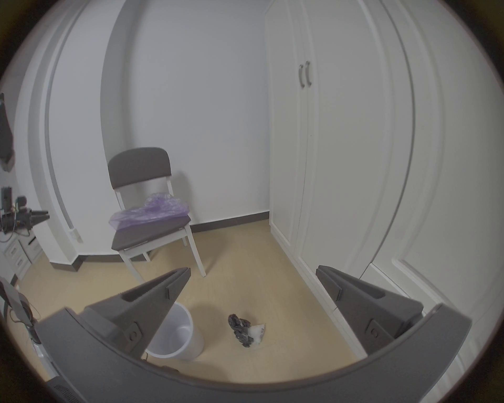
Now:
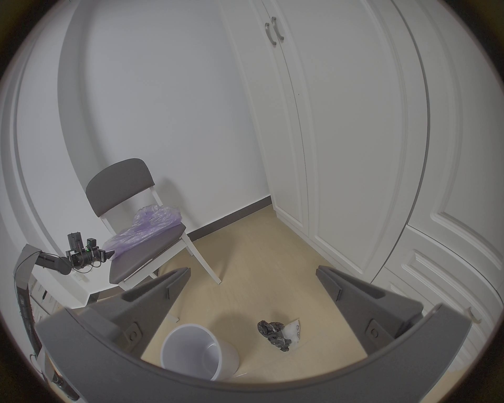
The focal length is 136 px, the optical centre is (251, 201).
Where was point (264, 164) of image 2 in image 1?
[271, 183]
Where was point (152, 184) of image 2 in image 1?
[169, 174]
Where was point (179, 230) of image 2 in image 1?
[184, 221]
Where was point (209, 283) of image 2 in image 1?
[195, 273]
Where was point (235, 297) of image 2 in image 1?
[215, 292]
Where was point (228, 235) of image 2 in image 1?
[222, 236]
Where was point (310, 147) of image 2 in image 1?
[309, 181]
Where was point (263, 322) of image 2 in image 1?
[234, 315]
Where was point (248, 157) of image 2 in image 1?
[258, 172]
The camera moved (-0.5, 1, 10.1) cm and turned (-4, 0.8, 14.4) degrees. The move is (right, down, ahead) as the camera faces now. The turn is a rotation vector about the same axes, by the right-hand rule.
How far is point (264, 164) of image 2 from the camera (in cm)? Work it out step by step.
Match in image 1: (271, 183)
Lens distortion: small
Corrected for the turn = (271, 183) rotated by (4, -0.8, -14.4) degrees = (263, 169)
Shift in y = 169 - 164 = 5 px, too small to triangulate
Depth ≈ 86.9 cm
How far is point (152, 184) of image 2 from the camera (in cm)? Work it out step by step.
Match in image 1: (169, 174)
Lens distortion: too large to triangulate
Depth ≈ 68.3 cm
